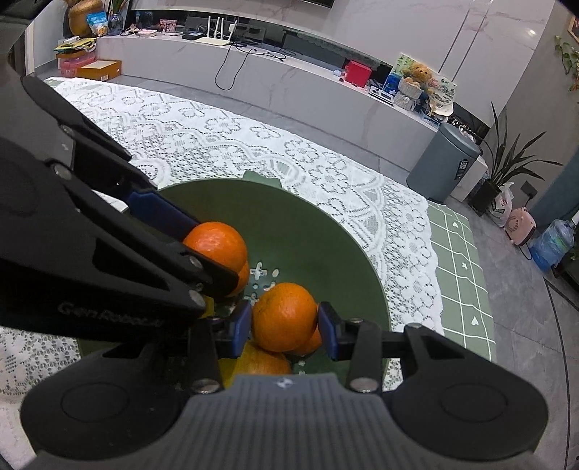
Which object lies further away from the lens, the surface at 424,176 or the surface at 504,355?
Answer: The surface at 424,176.
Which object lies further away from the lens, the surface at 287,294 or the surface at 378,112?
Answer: The surface at 378,112.
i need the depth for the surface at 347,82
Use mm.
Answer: 1258 millimeters.
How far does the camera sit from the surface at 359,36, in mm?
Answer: 1177 millimeters.
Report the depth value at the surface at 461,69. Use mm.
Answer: 1094 millimeters.
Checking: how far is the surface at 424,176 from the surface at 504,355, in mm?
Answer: 958 millimeters.
